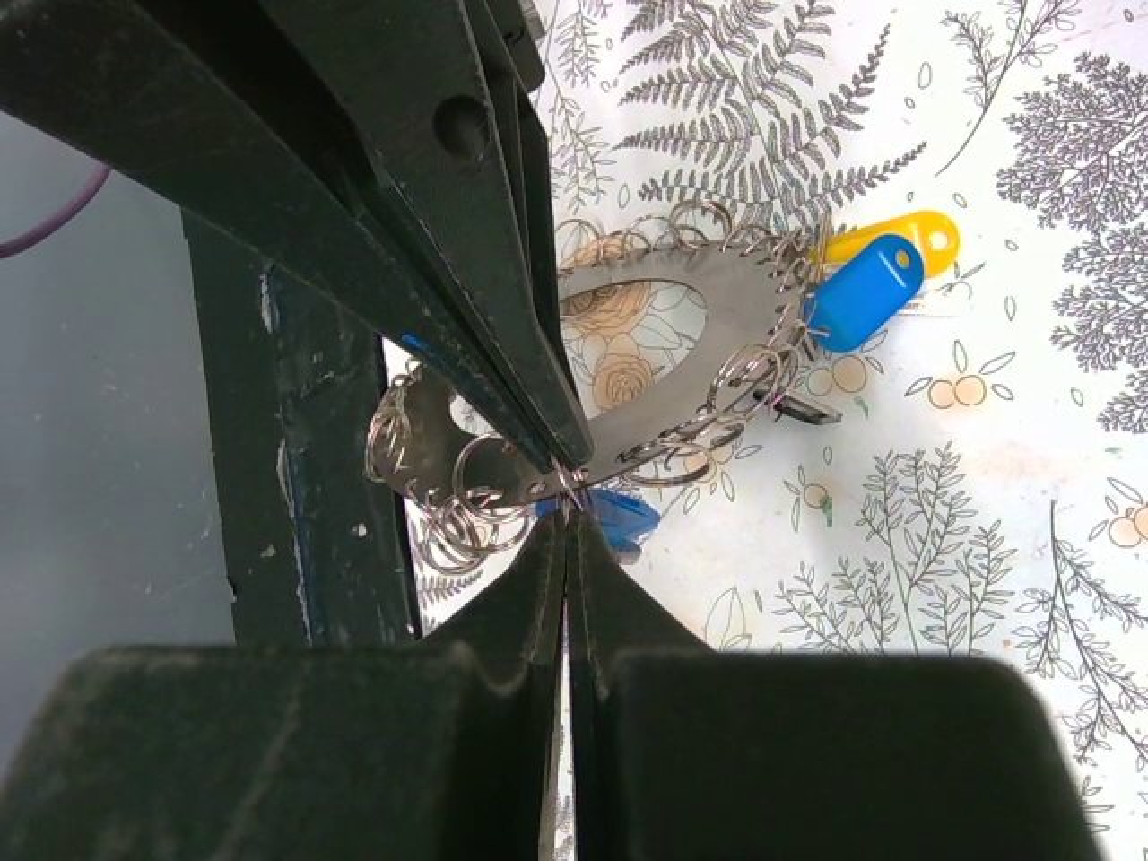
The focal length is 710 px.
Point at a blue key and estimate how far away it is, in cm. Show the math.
Position in the image: (870, 287)
Opposite edges: (815, 340), (915, 247)
Span in pixels = √((915 - 815)² + (340 - 247)²) = 137 px
Actual span ≈ 4.1 cm
Distance from the camera = focal length × actual span / span in pixels = 710 × 4.1 / 137 = 21.2 cm
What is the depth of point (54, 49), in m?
0.074
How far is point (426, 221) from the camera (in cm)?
10.8
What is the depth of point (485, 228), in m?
0.112
